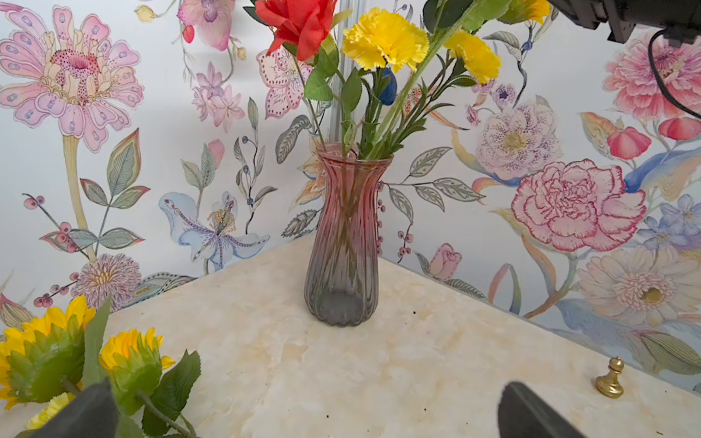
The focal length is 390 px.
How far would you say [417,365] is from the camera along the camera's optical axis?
1.607 feet

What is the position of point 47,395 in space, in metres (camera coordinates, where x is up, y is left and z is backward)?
(-0.132, 0.244, -0.301)

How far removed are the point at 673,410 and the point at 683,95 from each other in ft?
1.123

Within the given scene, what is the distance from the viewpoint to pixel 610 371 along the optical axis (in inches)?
19.30

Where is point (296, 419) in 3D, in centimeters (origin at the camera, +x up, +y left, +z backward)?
(-18.1, 5.6, -39.6)

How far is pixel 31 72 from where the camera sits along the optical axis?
369 mm

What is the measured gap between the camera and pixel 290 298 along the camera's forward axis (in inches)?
22.84

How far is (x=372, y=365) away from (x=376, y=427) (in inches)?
3.22

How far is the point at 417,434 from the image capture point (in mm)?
402

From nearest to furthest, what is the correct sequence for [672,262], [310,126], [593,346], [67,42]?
[67,42], [672,262], [593,346], [310,126]

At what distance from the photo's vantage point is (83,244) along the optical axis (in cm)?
46.2

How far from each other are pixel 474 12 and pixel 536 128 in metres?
0.310

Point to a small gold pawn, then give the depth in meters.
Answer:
[610,378], 0.492 meters

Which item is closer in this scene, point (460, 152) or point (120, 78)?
point (120, 78)

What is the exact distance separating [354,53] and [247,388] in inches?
13.17

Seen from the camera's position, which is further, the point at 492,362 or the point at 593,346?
the point at 593,346

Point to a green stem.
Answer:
(443, 42)

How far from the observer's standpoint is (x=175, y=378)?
37.6cm

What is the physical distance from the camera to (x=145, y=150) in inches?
19.44
